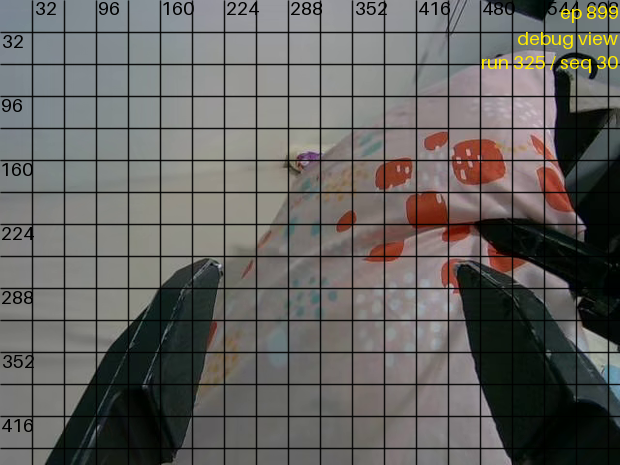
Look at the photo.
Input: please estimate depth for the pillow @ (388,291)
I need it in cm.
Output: 21.8 centimetres.
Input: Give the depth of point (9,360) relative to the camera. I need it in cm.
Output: 51.5 centimetres.
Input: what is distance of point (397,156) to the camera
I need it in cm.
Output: 29.8 centimetres.
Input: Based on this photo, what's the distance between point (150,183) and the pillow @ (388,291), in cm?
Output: 77.6 centimetres.
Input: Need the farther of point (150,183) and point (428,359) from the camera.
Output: Point (150,183).
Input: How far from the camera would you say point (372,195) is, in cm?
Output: 28.1 centimetres.
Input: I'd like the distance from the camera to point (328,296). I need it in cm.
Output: 22.8 centimetres.
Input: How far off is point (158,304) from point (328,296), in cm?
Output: 15.4 centimetres.
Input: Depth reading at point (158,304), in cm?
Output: 8.2 centimetres.
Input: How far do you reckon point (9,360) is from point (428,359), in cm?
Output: 57.2 centimetres.
